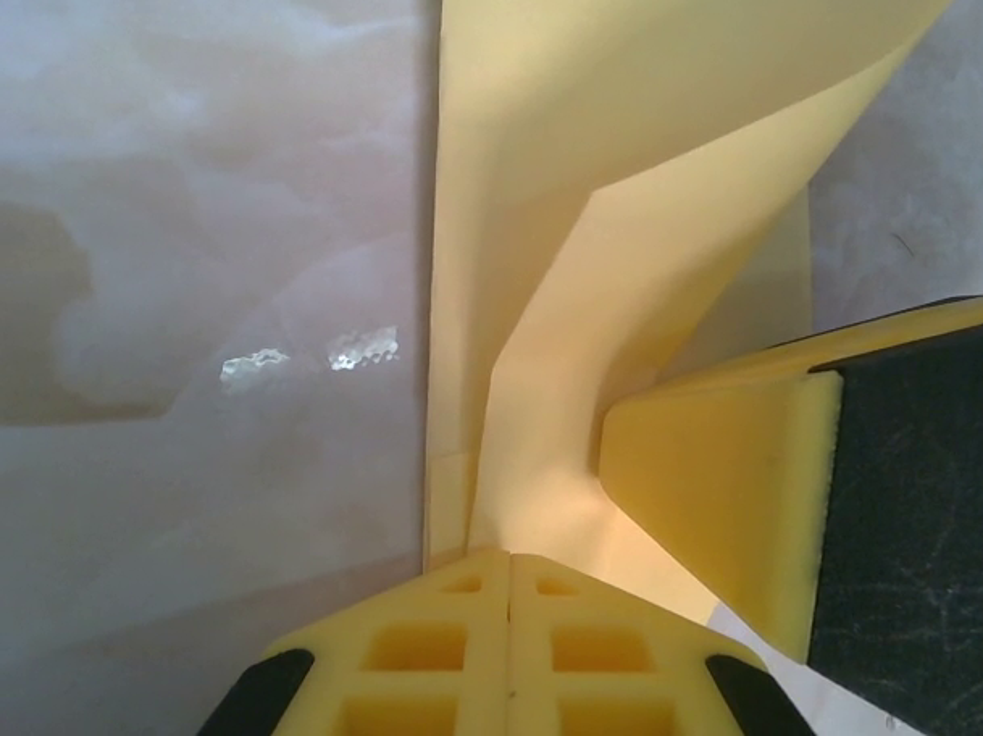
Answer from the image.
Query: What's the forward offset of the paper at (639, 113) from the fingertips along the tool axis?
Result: 0.040 meters.
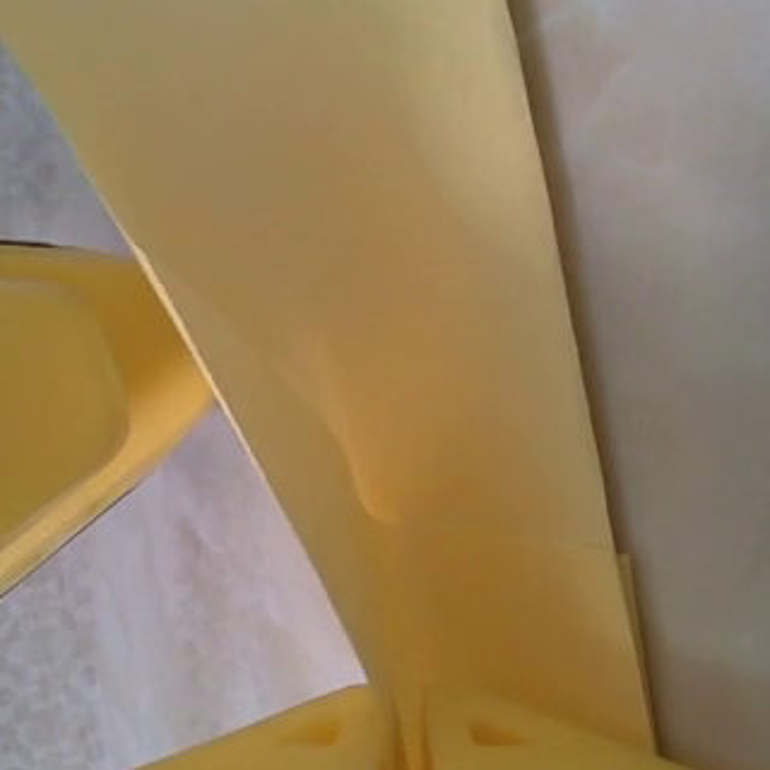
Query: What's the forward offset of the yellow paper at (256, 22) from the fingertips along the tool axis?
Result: 0.048 meters.
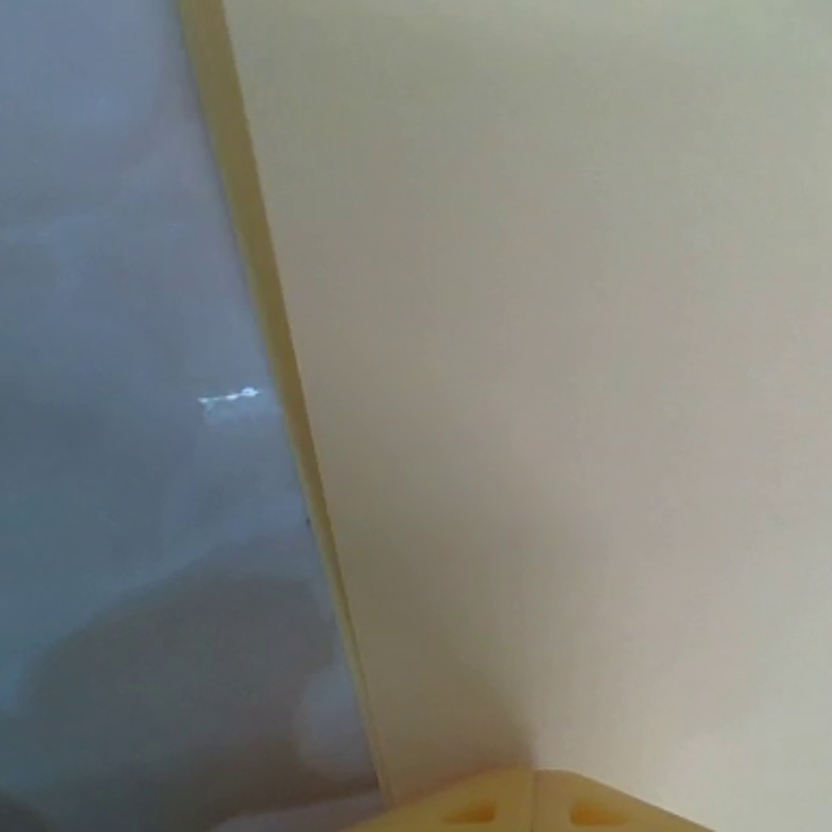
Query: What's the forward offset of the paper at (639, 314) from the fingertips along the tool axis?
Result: 0.022 meters.
